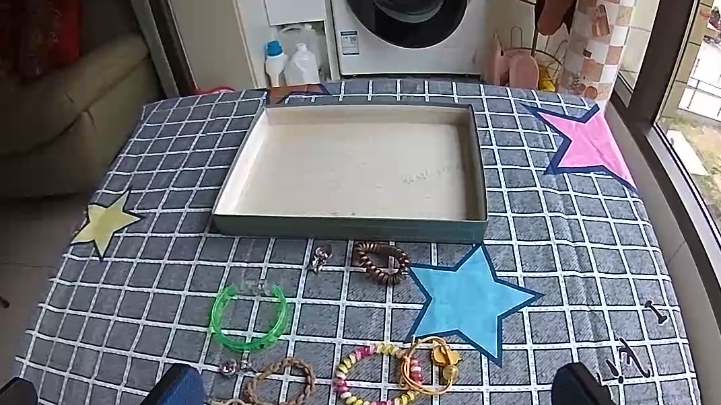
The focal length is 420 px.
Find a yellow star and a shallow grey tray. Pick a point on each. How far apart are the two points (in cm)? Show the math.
Yellow star: at (104, 223), depth ~ 48.7 cm
Shallow grey tray: at (370, 171), depth ~ 49.6 cm
Gap across the image ~ 37.4 cm
Depth gap = 49.6 - 48.7 = 0.9 cm
Distance = sqrt(gap across the image**2 + depth gap**2) = sqrt(37.4**2 + 0.9**2) = 37.4 cm
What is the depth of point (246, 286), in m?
0.409
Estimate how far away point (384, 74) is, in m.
1.646
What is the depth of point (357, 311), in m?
0.387
